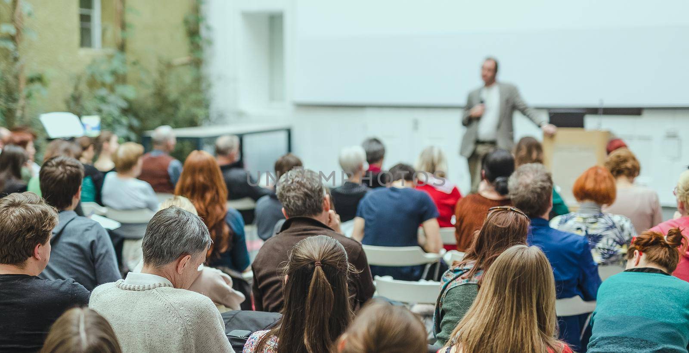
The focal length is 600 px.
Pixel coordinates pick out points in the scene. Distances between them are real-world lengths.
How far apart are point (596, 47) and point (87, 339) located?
6.94 meters

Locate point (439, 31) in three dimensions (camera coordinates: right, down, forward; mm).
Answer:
(1228, -1886, 7832)

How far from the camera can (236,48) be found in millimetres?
9258

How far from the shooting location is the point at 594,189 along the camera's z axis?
10.7ft

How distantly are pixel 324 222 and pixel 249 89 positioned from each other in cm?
696

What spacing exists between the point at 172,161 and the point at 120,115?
3078 mm

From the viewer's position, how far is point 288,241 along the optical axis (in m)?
2.55

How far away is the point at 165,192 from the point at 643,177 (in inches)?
192

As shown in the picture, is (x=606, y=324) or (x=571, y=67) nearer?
(x=606, y=324)

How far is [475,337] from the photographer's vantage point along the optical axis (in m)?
1.67

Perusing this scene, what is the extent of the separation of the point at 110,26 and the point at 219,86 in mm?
1856

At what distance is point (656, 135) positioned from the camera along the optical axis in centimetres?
685

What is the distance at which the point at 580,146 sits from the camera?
504cm

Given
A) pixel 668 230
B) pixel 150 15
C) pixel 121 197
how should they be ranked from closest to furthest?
pixel 668 230
pixel 121 197
pixel 150 15

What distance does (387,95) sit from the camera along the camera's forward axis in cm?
830

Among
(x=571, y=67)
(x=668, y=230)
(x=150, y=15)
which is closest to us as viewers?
(x=668, y=230)

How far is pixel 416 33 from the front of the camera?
798 centimetres

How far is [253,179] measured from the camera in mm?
6113

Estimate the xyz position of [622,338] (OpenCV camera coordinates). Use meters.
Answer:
(0.96, 0.56, 2.08)

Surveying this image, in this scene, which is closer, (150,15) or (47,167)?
(47,167)

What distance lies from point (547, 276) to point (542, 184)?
1.23m

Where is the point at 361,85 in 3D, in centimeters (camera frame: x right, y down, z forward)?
(24, -128, 848)
